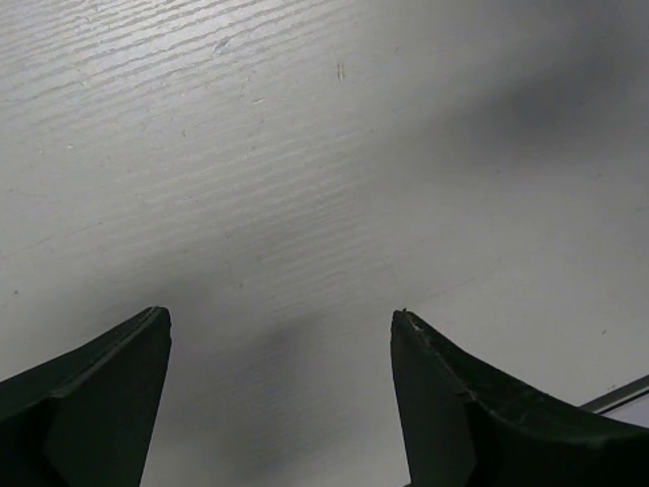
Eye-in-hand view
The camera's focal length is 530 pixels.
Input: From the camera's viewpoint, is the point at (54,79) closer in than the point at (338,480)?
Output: Yes
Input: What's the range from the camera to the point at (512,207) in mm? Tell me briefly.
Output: Looks like 251 mm.
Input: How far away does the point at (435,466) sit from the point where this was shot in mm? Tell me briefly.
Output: Somewhere near 101 mm.
